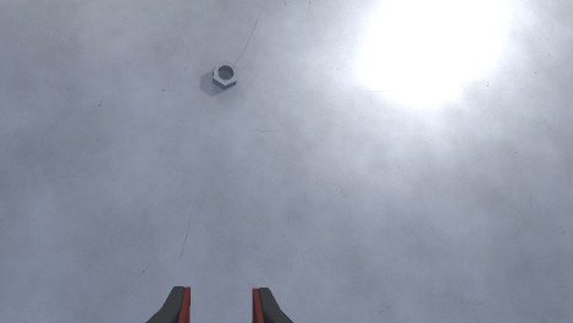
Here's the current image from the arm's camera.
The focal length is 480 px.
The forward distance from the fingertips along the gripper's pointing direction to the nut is 17 centimetres.
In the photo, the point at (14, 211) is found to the left of the gripper.
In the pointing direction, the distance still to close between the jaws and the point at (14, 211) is 13 centimetres.
